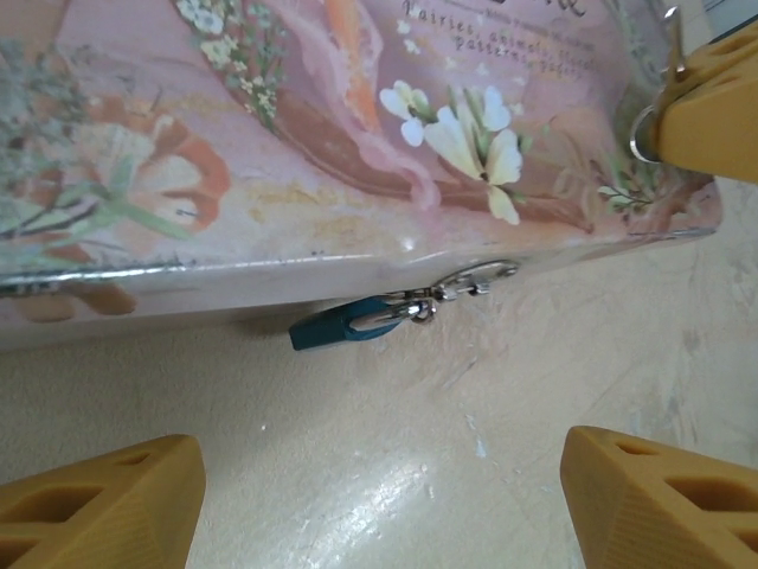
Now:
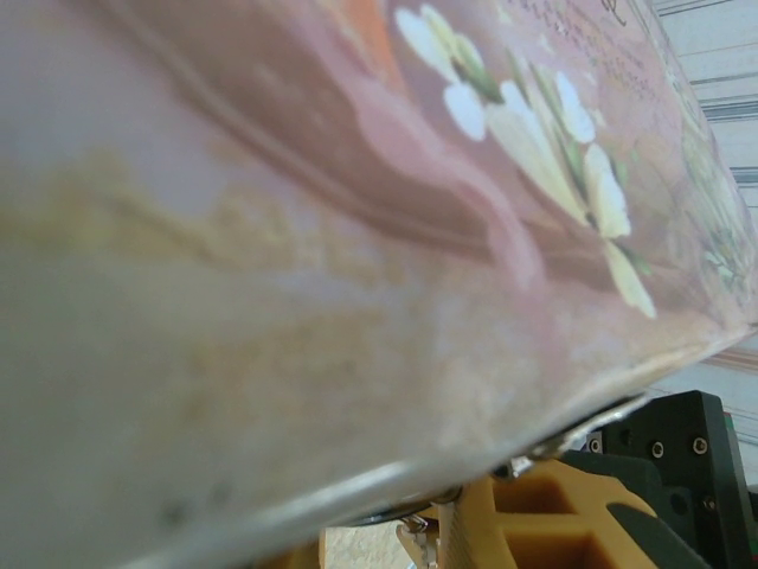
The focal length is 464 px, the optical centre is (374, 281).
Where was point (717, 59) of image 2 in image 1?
out of view
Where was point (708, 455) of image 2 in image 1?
out of view
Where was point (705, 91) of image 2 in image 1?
out of view
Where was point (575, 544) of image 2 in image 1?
on the gripper
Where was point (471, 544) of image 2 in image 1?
on the gripper
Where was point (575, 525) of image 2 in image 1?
on the gripper
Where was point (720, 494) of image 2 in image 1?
out of view
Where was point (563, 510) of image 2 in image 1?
on the gripper
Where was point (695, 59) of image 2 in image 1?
out of view
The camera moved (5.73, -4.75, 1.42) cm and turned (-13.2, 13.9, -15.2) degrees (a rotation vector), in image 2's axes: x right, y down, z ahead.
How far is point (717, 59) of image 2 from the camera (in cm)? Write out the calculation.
In image 1: out of view, so can't triangulate
Depth: about 48.6 cm
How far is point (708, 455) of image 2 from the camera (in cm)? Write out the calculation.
In image 1: out of view, so can't triangulate
Depth: about 13.7 cm
